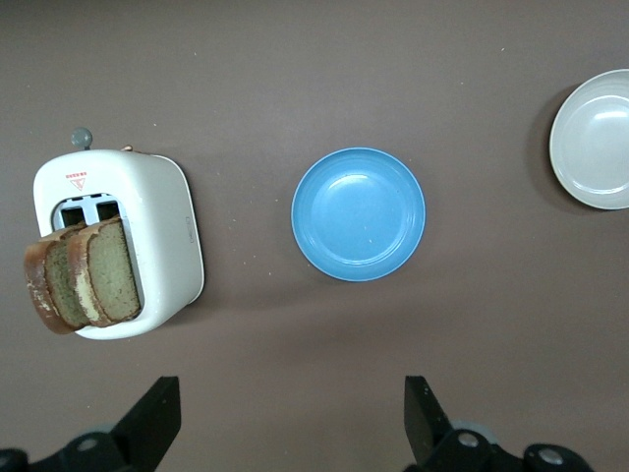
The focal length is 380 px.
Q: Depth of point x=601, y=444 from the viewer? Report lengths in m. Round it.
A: about 0.63 m
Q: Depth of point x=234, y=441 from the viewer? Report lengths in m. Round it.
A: about 0.64 m
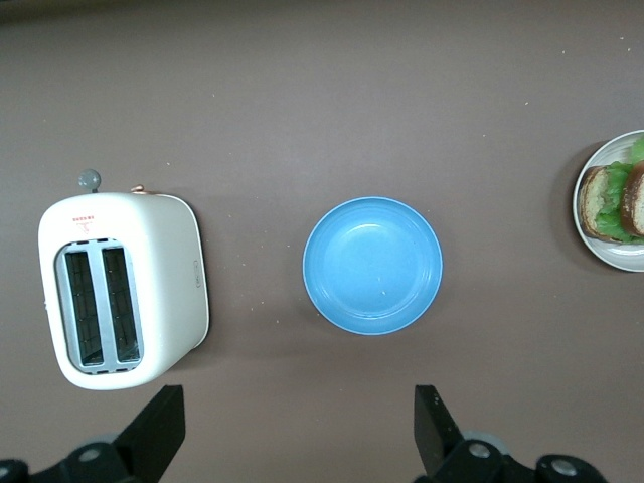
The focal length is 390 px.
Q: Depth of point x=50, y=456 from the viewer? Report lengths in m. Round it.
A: about 0.61 m
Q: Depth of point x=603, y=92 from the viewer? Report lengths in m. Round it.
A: about 0.55 m
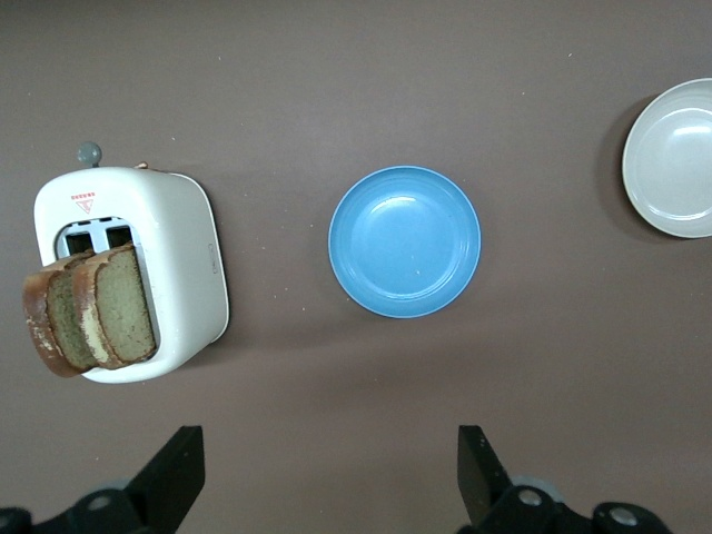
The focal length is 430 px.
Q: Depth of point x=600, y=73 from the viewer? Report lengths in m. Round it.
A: about 0.55 m
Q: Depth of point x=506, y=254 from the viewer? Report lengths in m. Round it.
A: about 0.59 m
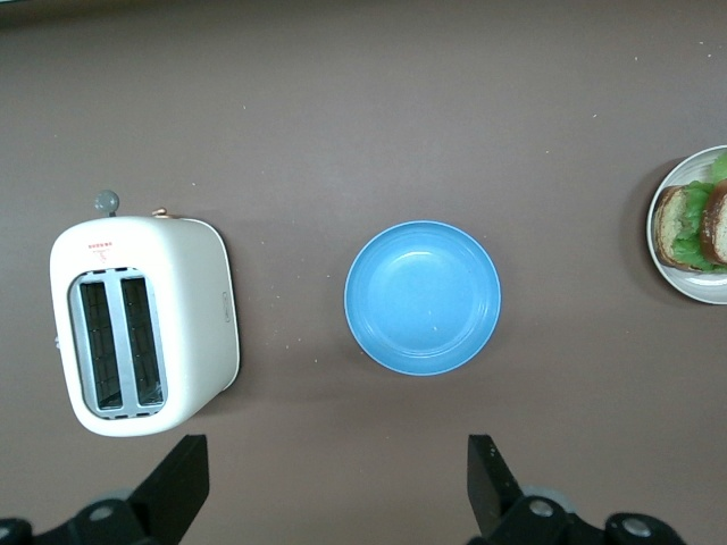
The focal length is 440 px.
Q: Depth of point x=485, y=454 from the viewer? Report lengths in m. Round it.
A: about 0.13 m
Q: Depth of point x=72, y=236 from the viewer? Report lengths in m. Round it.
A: about 0.42 m
